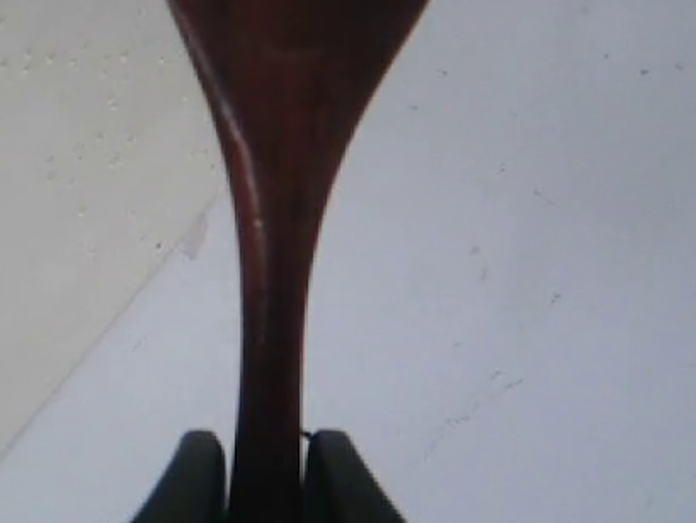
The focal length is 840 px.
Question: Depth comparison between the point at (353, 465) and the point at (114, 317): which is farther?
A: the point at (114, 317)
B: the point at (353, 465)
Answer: A

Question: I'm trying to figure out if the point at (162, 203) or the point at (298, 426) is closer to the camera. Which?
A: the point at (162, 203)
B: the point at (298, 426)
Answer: B

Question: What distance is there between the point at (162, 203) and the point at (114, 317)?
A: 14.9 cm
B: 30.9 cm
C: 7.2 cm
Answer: C

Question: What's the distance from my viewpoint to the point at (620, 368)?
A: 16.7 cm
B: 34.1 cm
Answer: B

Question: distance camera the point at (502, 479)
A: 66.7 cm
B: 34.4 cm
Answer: B

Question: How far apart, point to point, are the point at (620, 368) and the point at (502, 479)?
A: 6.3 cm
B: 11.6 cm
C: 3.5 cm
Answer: A

